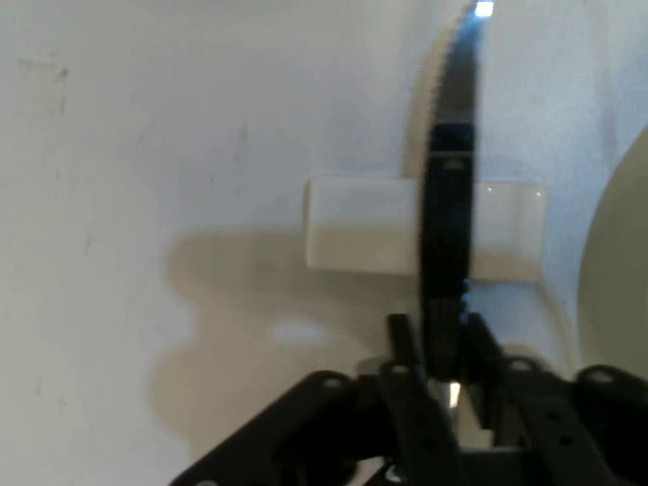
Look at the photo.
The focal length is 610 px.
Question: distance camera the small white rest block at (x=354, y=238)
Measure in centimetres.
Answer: 20.1 centimetres from the camera.

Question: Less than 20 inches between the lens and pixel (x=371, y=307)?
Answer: Yep.

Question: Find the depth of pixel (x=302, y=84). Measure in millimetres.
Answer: It's roughly 212 millimetres from the lens.

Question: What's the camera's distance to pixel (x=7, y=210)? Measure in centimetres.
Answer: I'd estimate 22.8 centimetres.

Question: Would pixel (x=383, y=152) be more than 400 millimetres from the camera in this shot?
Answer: Nope.

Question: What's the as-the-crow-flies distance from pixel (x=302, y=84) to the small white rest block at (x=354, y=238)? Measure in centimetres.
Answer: The distance is about 5.7 centimetres.

